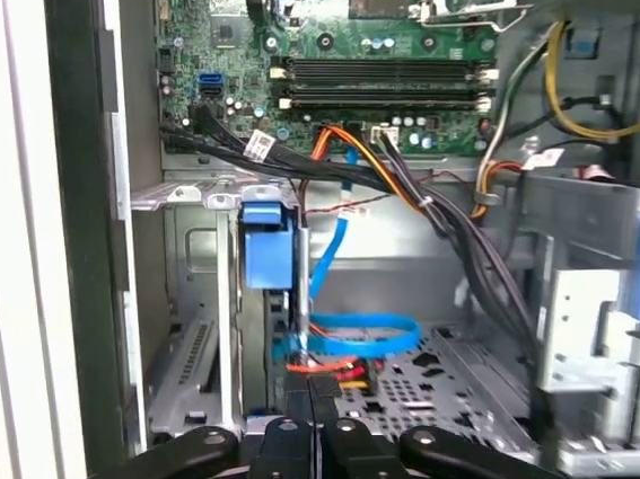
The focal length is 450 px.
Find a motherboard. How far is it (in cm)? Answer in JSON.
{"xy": [297, 41], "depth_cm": 32.2}
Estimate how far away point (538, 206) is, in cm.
27.5
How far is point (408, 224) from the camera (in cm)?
36.6
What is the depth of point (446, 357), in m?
0.337
